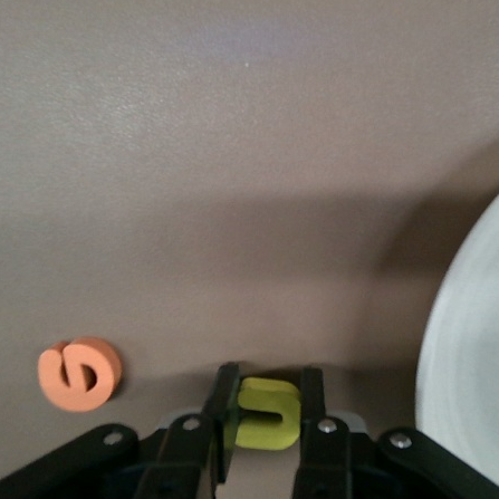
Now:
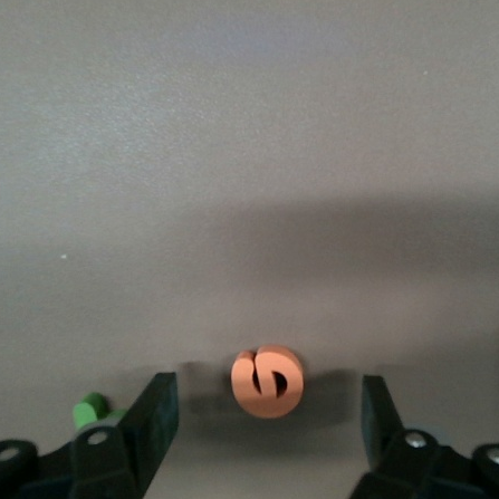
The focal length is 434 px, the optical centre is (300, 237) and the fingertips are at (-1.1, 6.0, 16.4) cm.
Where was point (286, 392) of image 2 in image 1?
[96, 386]
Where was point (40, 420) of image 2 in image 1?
out of view
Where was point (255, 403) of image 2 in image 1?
[63, 396]
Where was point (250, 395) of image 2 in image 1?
[58, 388]
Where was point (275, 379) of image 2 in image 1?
[83, 372]
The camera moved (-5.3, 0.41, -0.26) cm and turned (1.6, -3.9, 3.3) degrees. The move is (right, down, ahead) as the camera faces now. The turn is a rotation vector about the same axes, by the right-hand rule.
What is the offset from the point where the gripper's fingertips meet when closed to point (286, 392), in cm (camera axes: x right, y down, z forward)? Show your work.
Same point in image 1: (96, 386)
Lens distortion: small
Corrected for the turn = (96, 386) rotated by (-1.6, 3.9, -3.3) degrees = (138, 406)
Shift in x = 138 - 286 = -148 px
Pixels from centre = 138 - 300 = -162 px
Depth = (focal length * move right - pixels from centre * move ahead) / shift = (434 * (-5.3) - (-162) * (-0.26)) / (-148) = (-2300.2 - 42.12) / (-148) = -2342.32 / (-148) = 15.8 cm
Right of the camera = (x - centre x) * depth / focal length = (286 - 300) * 15.8 / 434 = -0.5 cm
Down from the camera = (y - centre y) * depth / focal length = (392 - 237) * 15.8 / 434 = 5.6 cm
Offset = (right, down, depth) - fingertips = (-0.5, 5.6, 15.8) - (-1.1, 6.0, 16.4) = (0.6, -0.4, -0.6) cm
Between the fingers? yes
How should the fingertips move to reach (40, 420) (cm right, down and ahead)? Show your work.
Same point in image 1: out of view, so can't triangulate
Estimated depth ~ 16.6 cm
Right of the camera ~ -10.1 cm
Down from the camera ~ 7.1 cm
Offset = (right, down, depth) - fingertips = (-10.1, 7.1, 16.6) - (-1.1, 6.0, 16.4) = (-9.0, 1.1, 0.2) cm
Between the fingers? no
